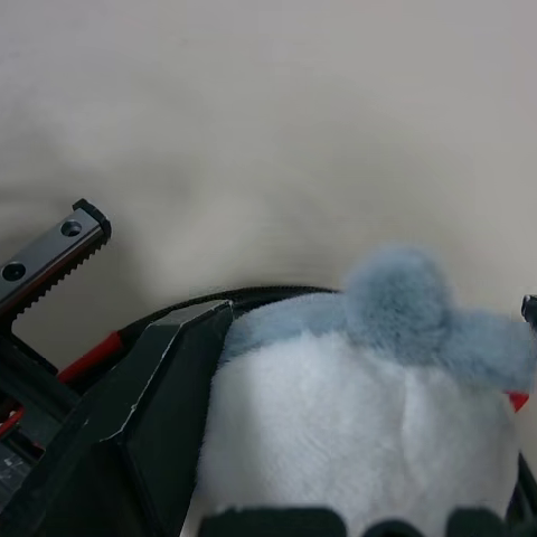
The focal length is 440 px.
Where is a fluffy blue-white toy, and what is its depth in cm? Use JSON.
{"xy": [360, 403], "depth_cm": 8.4}
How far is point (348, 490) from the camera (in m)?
0.08
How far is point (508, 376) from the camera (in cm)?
8.8
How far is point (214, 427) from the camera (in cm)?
8.4
